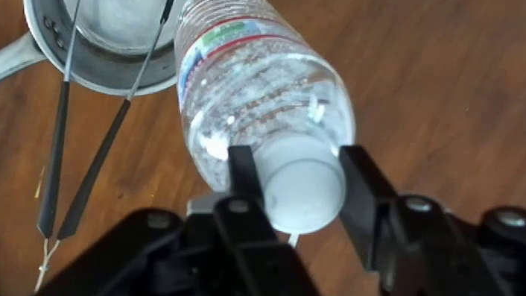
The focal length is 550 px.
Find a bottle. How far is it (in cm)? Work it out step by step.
Position in the image: (263, 94)
Endpoints: (199, 170), (317, 54)
Size in the image = sqrt((317 - 199)**2 + (170 - 54)**2) = 165 px
Physical size ~ 5.8 cm
Distance from the camera = focal length * physical size / size in the image = 550 * 5.8 / 165 = 19.3 cm
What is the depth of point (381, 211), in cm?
13.4
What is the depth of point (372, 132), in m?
0.58
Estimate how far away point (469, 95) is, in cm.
56.8
